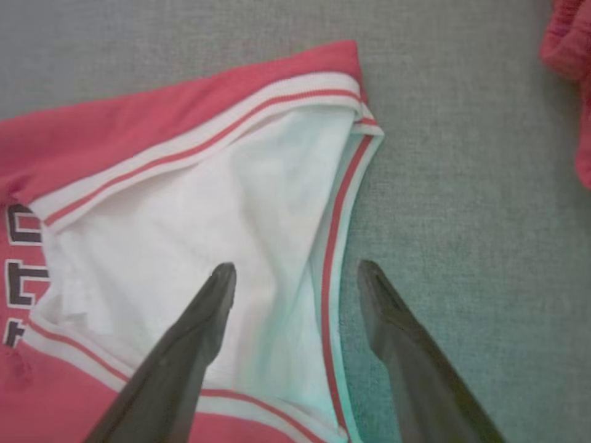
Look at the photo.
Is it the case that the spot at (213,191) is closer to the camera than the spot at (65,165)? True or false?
true
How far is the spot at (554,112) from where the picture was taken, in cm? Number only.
13.6
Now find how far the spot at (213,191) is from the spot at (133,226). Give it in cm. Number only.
4.6
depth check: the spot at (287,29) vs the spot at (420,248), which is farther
spot at (287,29)
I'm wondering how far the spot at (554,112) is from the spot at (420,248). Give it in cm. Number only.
8.5
